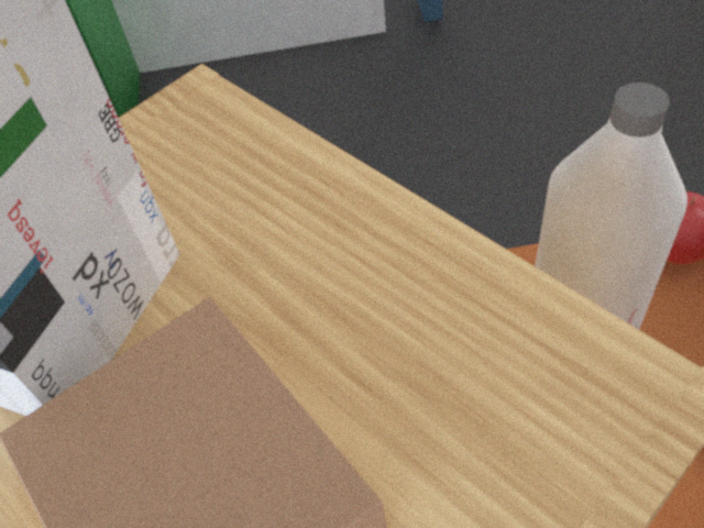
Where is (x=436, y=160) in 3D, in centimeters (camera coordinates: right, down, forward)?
(21.0, -25.9, 181.6)

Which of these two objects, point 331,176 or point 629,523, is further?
point 331,176

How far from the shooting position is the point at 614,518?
268 mm

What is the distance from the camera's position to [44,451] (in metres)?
0.27

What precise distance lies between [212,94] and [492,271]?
211 mm

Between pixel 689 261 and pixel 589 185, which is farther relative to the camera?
pixel 689 261

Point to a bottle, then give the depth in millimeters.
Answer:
[615,208], 451 millimeters

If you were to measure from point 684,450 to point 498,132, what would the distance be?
164.3 centimetres

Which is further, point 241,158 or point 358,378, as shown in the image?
point 241,158

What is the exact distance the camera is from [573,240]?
47.7 centimetres

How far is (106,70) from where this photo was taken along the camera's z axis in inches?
70.81

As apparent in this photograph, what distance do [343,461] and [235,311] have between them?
111 millimetres

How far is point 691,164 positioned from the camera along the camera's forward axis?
172.5 centimetres

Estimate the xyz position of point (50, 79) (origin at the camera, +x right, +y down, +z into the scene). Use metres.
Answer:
(-0.106, -0.065, 0.257)

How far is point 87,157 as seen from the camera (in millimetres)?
285

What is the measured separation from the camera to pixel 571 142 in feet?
5.93

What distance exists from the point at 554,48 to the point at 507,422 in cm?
193.2

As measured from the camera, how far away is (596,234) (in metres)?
0.46
